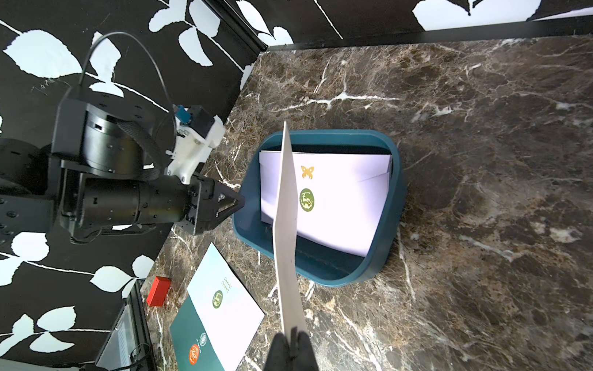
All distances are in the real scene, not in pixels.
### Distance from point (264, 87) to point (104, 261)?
0.606 m.

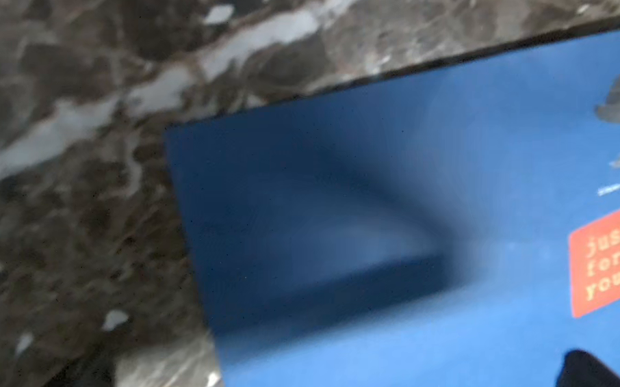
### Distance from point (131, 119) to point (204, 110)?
0.013 m.

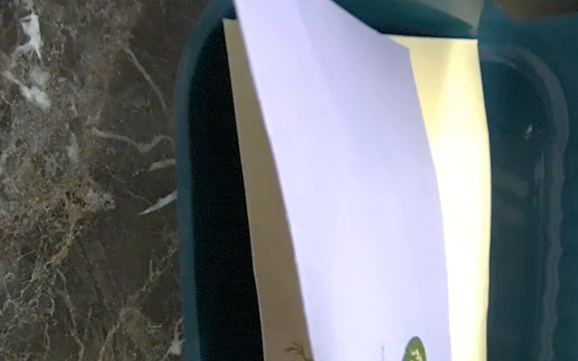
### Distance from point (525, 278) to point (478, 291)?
0.030 m.

